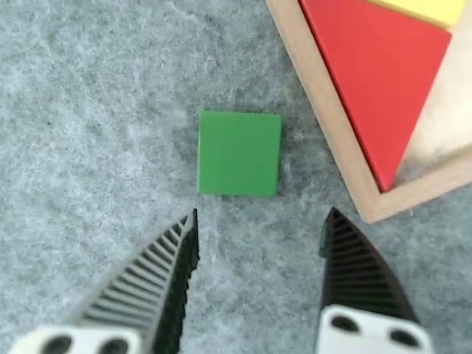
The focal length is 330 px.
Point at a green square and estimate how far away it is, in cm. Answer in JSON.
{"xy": [240, 154], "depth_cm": 13.2}
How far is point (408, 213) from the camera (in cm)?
14.1
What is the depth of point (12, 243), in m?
0.149
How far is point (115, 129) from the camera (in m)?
0.141
